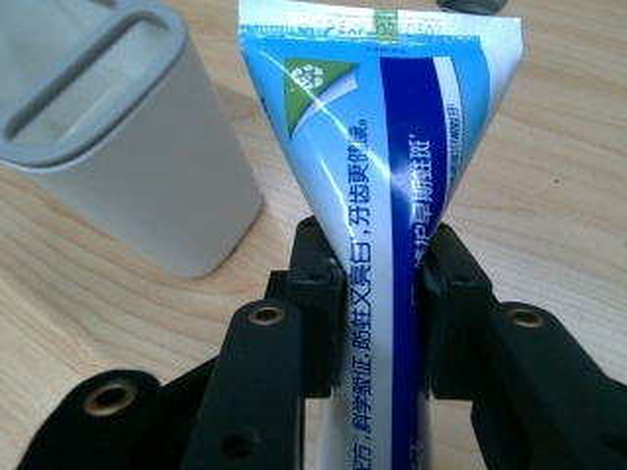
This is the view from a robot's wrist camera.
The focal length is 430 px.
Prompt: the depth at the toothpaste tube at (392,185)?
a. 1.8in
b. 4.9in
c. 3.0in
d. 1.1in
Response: c

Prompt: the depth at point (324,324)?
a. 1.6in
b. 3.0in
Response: b

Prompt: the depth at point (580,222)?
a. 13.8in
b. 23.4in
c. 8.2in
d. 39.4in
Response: c

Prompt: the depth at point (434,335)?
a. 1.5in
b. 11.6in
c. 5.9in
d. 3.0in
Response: d

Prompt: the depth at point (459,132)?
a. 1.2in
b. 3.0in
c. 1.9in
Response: b

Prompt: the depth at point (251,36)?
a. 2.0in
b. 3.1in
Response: b

